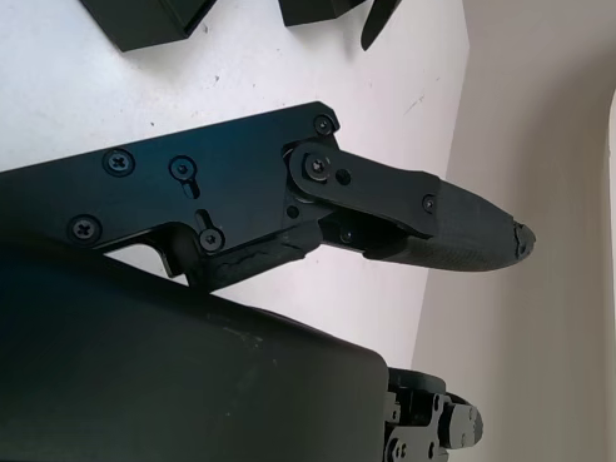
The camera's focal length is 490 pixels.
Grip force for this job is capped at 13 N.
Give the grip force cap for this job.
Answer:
13 N
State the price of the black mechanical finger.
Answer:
Can't tell from the photo
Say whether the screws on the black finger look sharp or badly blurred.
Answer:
Fairly sharp
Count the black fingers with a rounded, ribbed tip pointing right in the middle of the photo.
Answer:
One
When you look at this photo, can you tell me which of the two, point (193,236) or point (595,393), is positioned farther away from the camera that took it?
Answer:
Farther: point (595,393)
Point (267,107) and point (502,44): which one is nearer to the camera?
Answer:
Point (267,107) is in front.
